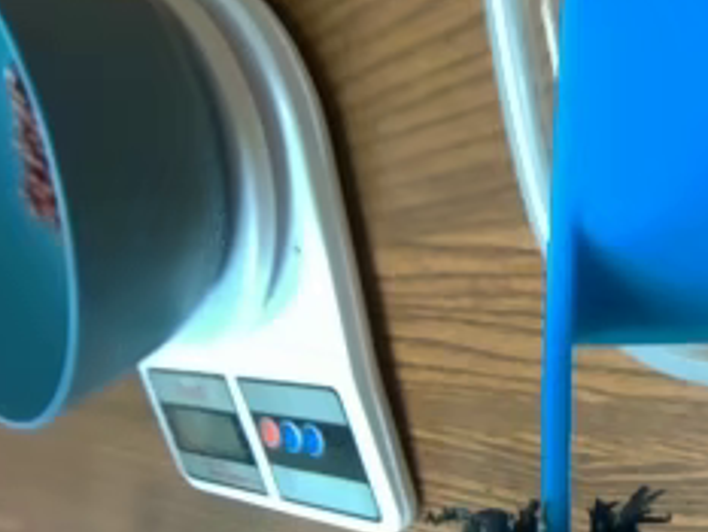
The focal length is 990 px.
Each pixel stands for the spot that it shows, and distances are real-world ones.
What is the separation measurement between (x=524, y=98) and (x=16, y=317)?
277 millimetres

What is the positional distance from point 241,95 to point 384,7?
0.180 ft

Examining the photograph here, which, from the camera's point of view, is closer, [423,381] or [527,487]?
[527,487]

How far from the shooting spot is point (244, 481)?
1.436ft

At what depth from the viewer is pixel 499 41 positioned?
0.19 metres

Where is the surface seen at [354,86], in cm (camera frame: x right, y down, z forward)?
(0.1, -6.2, 34.4)

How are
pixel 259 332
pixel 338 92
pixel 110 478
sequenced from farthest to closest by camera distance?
pixel 110 478 > pixel 259 332 > pixel 338 92

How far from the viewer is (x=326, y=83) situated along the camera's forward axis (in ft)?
1.17

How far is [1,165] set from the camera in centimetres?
42.9

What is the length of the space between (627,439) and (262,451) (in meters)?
0.18

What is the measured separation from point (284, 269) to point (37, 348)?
10.5cm

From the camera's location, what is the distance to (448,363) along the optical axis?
0.34m

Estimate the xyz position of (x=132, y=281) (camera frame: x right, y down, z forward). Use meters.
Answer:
(-0.062, 0.004, 0.312)

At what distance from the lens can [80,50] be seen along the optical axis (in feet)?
0.98

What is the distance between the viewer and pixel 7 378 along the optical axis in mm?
392

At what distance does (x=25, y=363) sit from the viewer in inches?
15.63

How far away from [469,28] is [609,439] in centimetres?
13.1

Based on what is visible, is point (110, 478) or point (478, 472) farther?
point (110, 478)

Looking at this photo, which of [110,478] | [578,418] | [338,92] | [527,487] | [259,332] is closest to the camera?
[578,418]

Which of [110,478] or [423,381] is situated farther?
[110,478]

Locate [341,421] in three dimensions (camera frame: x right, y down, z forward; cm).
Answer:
(-0.2, 5.5, 36.4)

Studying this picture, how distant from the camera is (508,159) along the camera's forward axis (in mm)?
296

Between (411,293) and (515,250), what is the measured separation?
0.06m
